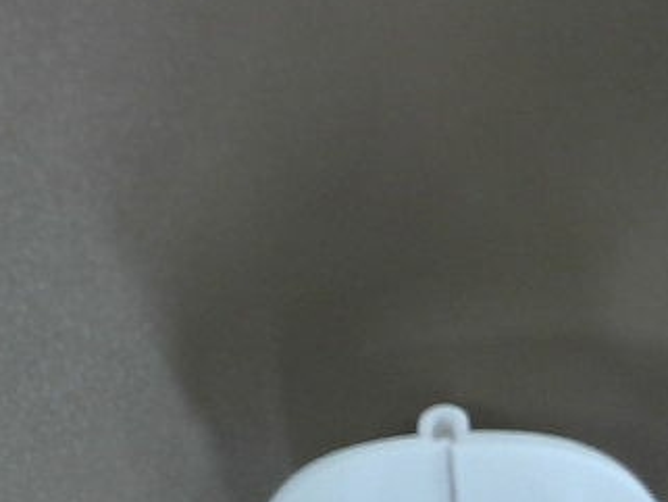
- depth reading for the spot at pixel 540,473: 13 cm
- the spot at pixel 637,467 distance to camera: 14 cm
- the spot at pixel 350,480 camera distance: 13 cm
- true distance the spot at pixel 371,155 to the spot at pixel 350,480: 4 cm
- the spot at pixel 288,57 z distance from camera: 11 cm
